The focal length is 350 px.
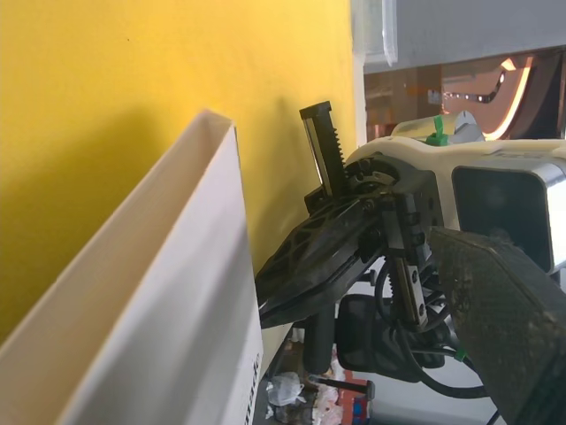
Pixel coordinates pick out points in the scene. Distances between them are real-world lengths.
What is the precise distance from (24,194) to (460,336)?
0.096 meters

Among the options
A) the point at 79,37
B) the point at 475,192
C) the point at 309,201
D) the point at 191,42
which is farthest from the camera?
the point at 309,201

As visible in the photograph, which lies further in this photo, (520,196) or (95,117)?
(520,196)

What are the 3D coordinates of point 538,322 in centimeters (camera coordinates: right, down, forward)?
(4.4, 1.8, 6.0)

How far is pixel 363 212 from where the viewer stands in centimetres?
15.2

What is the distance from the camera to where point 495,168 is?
4.95 inches

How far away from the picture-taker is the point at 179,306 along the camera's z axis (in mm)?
61

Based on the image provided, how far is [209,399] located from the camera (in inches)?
3.08

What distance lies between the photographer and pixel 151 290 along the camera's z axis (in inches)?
2.07

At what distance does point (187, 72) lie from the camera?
0.101 m

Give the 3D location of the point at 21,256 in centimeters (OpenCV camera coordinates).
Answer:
(-4.6, 0.7, 6.1)

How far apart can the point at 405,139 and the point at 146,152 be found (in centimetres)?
13.3

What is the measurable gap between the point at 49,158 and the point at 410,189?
127 millimetres

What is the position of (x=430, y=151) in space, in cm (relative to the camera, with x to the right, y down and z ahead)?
(6.7, -3.0, 16.1)

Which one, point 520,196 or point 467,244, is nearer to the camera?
point 467,244

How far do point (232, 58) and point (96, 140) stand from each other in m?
0.069

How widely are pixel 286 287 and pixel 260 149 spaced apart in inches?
2.41

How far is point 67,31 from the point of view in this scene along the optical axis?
0.215ft

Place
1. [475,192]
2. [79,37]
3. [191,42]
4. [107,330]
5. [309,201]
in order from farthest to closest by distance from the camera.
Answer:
[309,201], [475,192], [191,42], [79,37], [107,330]

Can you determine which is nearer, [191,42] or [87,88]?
[87,88]

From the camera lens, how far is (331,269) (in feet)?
0.438

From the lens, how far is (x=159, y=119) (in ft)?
0.300
